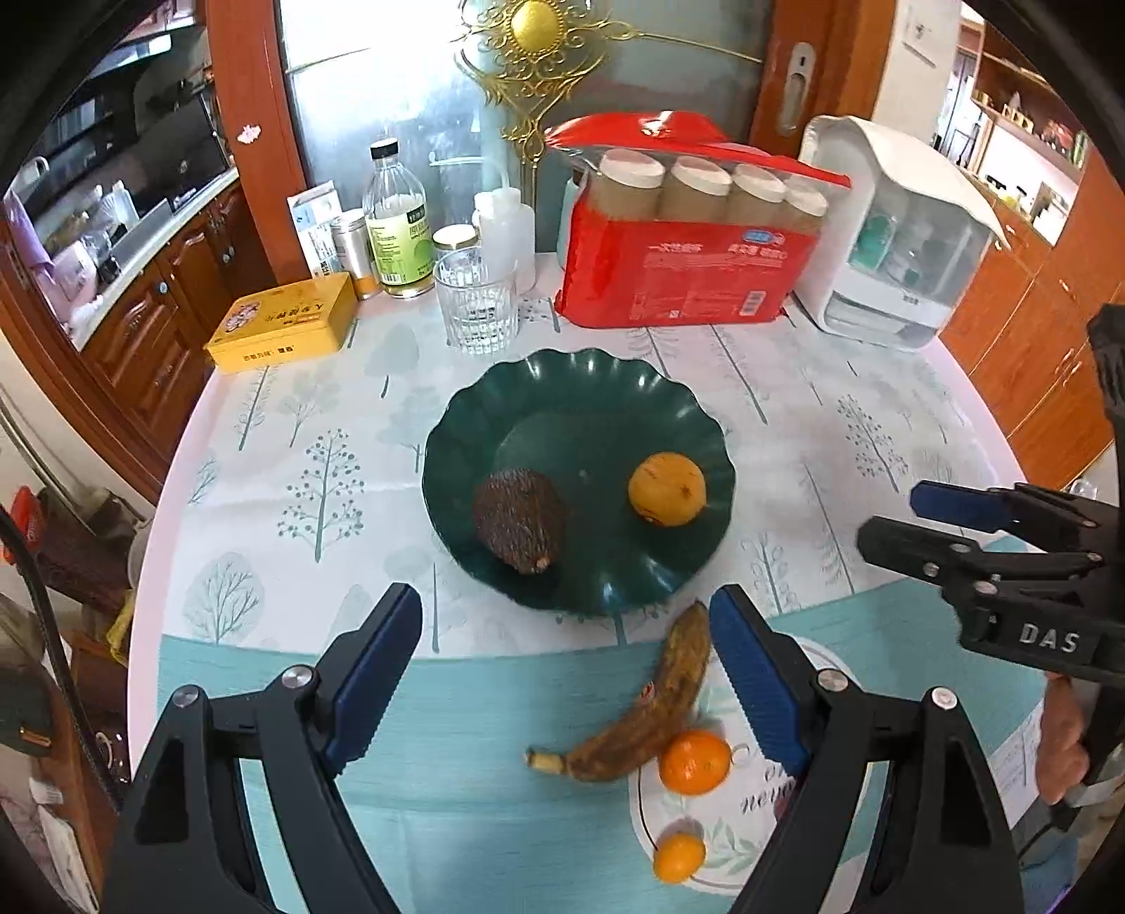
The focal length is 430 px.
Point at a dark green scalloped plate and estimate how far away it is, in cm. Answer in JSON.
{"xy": [583, 417], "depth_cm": 37.5}
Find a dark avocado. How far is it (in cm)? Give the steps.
Pixel: (517, 505)
Edge pixels: (518, 468), (518, 571)
Size in the image = 571 − 468 = 103 px
Actual size ≈ 6.6 cm
Distance from the camera = focal length × actual size ÷ size in the image = 430 × 6.6 ÷ 103 = 27.6 cm
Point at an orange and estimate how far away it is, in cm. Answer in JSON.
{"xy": [697, 760], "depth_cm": 20.6}
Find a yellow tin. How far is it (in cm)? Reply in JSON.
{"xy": [294, 322], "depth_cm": 38.6}
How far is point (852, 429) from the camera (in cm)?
39.2
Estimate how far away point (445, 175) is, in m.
0.449
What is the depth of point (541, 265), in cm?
52.5
